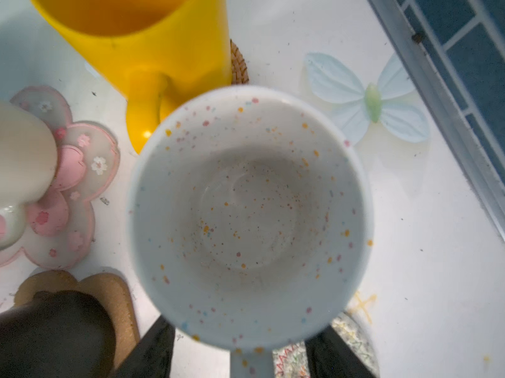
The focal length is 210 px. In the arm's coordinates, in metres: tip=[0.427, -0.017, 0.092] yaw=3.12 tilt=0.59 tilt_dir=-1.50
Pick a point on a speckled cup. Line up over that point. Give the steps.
Speckled cup: at (249, 213)
Spot straight below the gripper: (235, 317)
Gap right in the picture ≈ 0.007 m
Gap up in the picture ≈ 0.046 m
Picture right, in the arm's axes = (cos(yaw), sin(yaw)) = (cos(3.12), sin(3.12)) = (-1.000, 0.022)
Picture up, in the arm's axes = (-sin(yaw), cos(yaw)) = (-0.022, -1.000)
Move = gap right × picture right + gap up × picture up = 0.007 × (-1.000, 0.022) + 0.046 × (-0.022, -1.000) = (-0.008, -0.046) m
Goal = tip + move = (0.427, -0.017) + (-0.008, -0.046) = (0.419, -0.063) m
Distance to move = √((-0.008)² + (-0.046)²) = 0.047 m
Already lined up (within 0.02 m)? 0.047 ≥ 0.02, so no
